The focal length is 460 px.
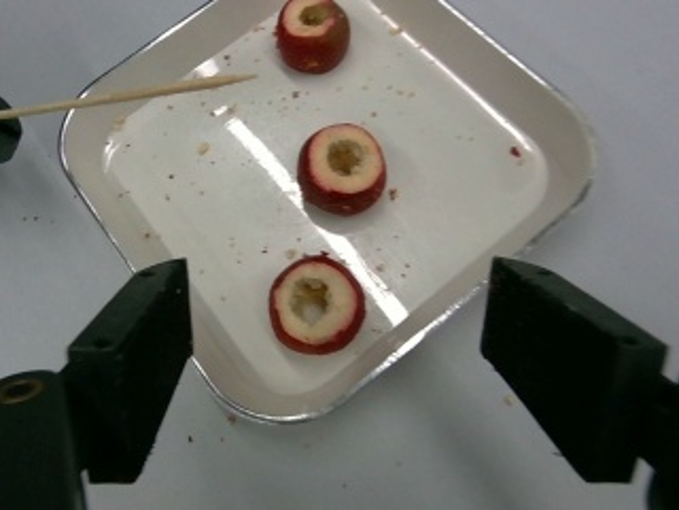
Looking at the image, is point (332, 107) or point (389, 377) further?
point (332, 107)

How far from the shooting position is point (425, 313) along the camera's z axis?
0.488 ft

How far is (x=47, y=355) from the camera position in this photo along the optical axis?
0.514 feet

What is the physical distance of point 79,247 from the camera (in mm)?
169

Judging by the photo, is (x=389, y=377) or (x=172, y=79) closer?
(x=389, y=377)

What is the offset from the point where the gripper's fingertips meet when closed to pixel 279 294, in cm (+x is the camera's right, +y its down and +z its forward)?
(-1.7, 0.3, 2.7)

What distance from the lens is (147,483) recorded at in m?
0.144

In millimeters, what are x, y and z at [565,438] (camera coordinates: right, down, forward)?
(37, 31, 80)

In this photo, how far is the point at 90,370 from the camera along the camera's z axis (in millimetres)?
63

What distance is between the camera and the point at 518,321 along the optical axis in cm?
9.2

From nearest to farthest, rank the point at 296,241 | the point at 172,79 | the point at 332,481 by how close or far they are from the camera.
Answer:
the point at 332,481
the point at 296,241
the point at 172,79

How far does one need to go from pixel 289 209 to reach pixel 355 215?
2.4cm

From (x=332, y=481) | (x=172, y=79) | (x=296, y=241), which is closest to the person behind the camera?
(x=332, y=481)

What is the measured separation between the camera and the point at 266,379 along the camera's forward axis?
15.1 cm

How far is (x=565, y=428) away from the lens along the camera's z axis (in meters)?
0.080

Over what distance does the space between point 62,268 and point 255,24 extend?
129 millimetres

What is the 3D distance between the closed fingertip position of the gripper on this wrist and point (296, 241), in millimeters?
56

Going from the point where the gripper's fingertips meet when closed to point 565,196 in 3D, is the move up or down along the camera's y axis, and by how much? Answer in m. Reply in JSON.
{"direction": "up", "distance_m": 0.027}

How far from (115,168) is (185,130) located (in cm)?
3.2

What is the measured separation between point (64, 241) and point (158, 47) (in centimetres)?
8.5

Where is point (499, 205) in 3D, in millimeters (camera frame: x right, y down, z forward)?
(56, -18, 168)

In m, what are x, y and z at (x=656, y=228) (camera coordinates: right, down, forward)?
(0.108, -0.009, 0.168)

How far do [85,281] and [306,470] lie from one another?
10.5 cm

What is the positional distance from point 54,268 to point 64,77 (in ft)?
0.295

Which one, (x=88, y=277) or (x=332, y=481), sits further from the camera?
(x=88, y=277)

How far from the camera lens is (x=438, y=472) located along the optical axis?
0.145m

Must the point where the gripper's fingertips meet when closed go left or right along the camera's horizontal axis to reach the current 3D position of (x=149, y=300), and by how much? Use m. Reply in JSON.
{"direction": "left", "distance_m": 0.031}
